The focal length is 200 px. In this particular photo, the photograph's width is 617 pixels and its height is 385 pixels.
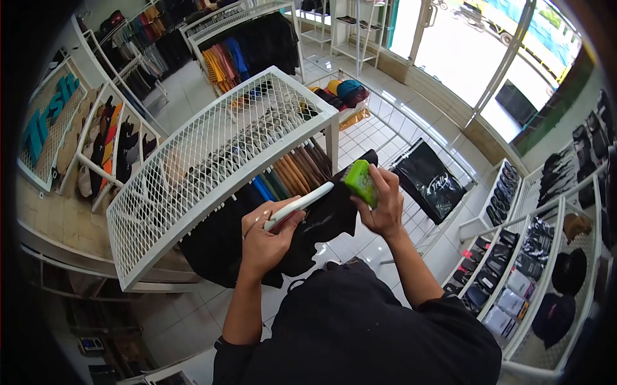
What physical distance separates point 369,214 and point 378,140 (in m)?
0.990

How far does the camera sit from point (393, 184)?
1.101 ft

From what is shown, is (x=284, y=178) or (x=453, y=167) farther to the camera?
(x=453, y=167)

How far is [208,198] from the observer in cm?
46.4

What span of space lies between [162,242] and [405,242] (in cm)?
63.2

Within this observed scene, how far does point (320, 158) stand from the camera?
0.763m

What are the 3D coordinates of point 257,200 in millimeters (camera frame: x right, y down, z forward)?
(-225, 32, 691)

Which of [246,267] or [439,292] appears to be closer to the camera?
[246,267]

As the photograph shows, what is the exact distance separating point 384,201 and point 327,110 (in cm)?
34.9

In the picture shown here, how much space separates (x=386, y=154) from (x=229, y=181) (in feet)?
3.180

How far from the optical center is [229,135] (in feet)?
1.801

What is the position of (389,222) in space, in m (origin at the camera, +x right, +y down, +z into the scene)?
(0.128, 0.058, 0.347)

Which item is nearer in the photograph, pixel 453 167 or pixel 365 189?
pixel 365 189

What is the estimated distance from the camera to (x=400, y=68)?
1832 mm

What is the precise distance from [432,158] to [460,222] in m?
0.832

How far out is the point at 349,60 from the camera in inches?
92.57

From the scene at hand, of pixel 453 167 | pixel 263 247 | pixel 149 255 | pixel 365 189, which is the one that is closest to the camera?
pixel 263 247

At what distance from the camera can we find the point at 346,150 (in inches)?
47.57

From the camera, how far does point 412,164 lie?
1.021 m

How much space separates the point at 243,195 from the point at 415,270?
59.4 cm

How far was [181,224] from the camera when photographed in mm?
439

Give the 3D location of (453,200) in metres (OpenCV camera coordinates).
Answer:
(0.750, 0.052, 0.928)

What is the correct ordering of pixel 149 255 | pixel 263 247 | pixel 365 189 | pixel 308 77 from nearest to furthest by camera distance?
pixel 263 247 < pixel 365 189 < pixel 149 255 < pixel 308 77
